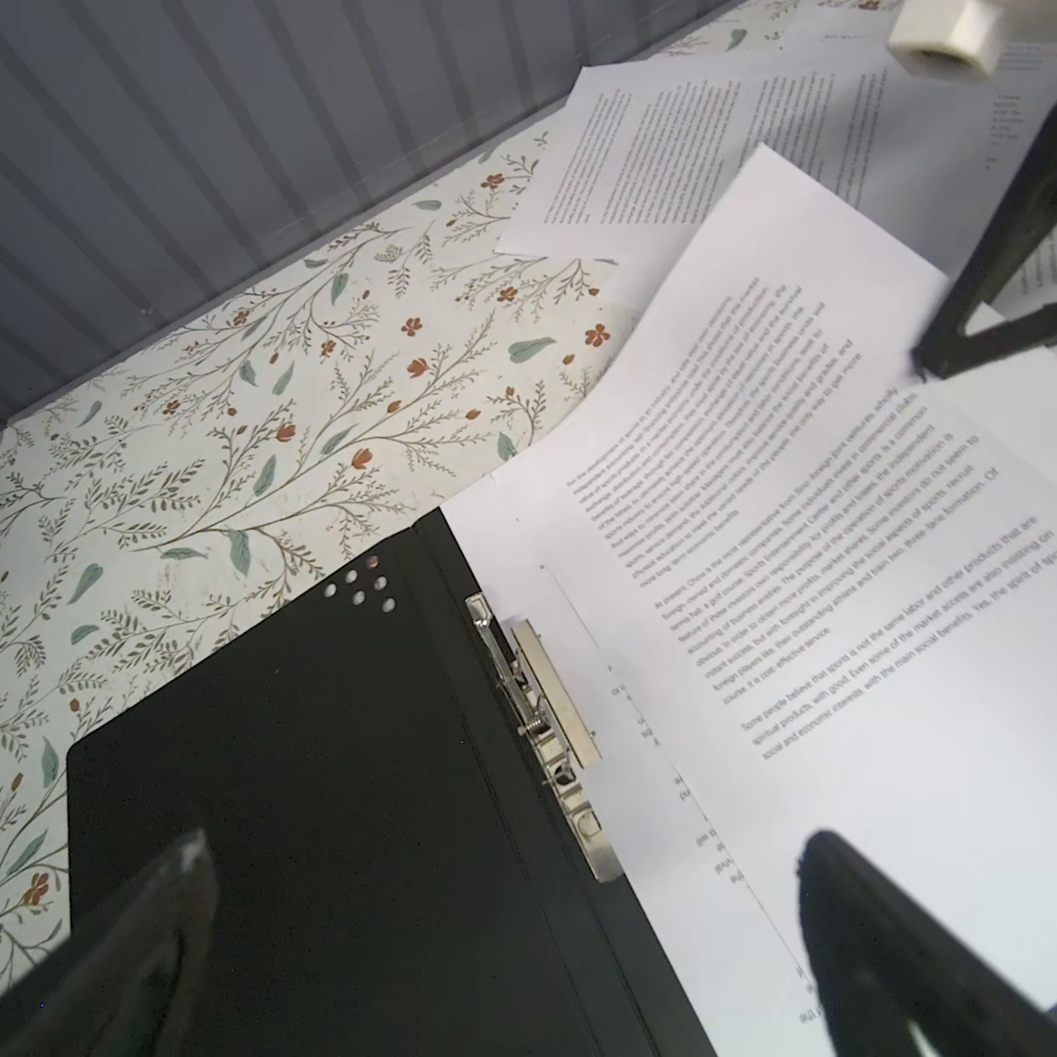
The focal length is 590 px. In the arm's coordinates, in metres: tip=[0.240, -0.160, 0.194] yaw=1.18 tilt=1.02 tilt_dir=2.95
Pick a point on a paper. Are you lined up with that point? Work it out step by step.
Paper: pixel (971, 636)
Going straight down, the gripper lands at: (631, 885)
Offset right in the image ≈ 0.151 m
Offset up in the image ≈ 0.083 m
Image right, in the arm's axes = (cos(yaw), sin(yaw)) = (cos(1.18), sin(1.18)) = (0.381, 0.925)
Image up, in the arm's axes = (-sin(yaw), cos(yaw)) = (-0.925, 0.381)
Move = offset right · image right + offset up · image up = 0.151 · (0.381, 0.925) + 0.083 · (-0.925, 0.381) = (-0.019, 0.171) m
New position = tip + move = (0.240, -0.160) + (-0.019, 0.171) = (0.221, 0.011) m
Length of the move = √((-0.019)² + 0.171²) = 0.172 m
Lined up (within 0.02 m)? 0.172 ≥ 0.02, so no
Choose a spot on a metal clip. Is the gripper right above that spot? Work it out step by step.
Metal clip: pixel (530, 680)
Going straight down, the gripper lands at: (631, 885)
Offset right in the image ≈ -0.039 m
Offset up in the image ≈ 0.082 m
Image right, in the arm's axes = (cos(yaw), sin(yaw)) = (cos(1.18), sin(1.18)) = (0.381, 0.925)
Image up, in the arm's axes = (-sin(yaw), cos(yaw)) = (-0.925, 0.381)
Move = offset right · image right + offset up · image up = -0.039 · (0.381, 0.925) + 0.082 · (-0.925, 0.381) = (-0.091, -0.005) m
New position = tip + move = (0.240, -0.160) + (-0.091, -0.005) = (0.149, -0.165) m
Length of the move = √((-0.091)² + (-0.005)²) = 0.091 m
Lined up (within 0.02 m)? 0.091 ≥ 0.02, so no
